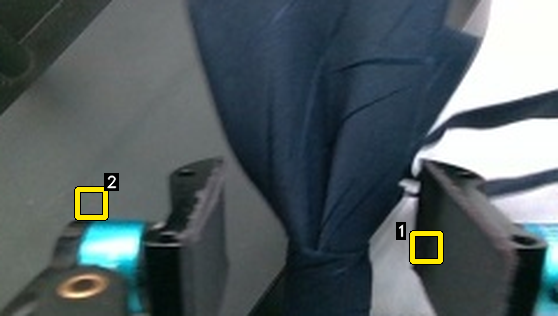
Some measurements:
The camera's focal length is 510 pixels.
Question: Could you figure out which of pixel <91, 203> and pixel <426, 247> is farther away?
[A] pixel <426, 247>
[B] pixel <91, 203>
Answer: [B] pixel <91, 203>

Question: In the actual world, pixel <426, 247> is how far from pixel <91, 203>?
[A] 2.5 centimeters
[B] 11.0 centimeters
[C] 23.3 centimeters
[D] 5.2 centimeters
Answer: [B] 11.0 centimeters

